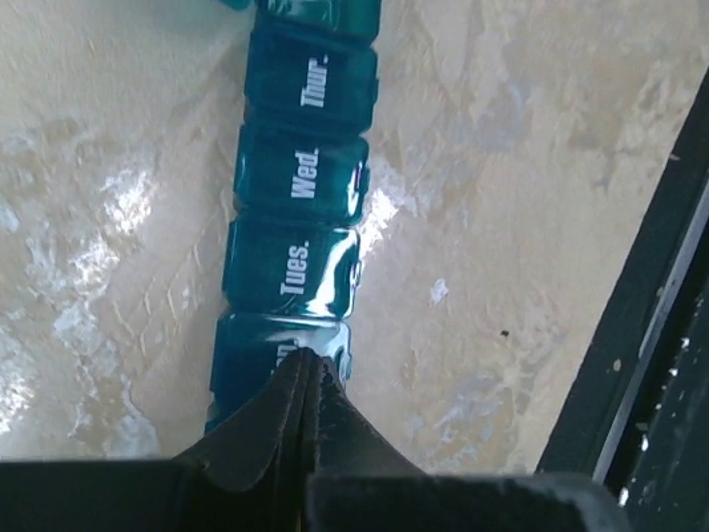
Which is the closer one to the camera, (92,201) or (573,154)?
(92,201)

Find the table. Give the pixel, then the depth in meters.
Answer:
(37,224), 0.151 meters

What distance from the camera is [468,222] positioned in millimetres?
199

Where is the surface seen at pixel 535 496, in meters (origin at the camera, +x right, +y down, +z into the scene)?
(0.012, 0.015, 0.033)

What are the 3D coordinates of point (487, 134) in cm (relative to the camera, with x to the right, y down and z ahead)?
(5.1, -5.1, 20.4)

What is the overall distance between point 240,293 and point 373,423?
0.07 m

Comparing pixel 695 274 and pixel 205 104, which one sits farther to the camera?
pixel 695 274

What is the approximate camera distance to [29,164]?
0.496 feet

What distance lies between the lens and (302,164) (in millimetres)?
154

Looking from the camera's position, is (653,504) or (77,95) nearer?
(77,95)

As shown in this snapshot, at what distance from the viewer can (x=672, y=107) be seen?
23.7 centimetres

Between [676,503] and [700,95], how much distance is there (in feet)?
0.60

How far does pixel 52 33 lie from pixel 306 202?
9.3 centimetres

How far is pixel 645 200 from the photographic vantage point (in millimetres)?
228

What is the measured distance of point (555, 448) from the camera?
207 millimetres

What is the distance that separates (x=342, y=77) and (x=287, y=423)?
0.11 meters

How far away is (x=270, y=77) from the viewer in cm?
15.3

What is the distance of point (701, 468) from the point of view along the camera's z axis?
0.732ft
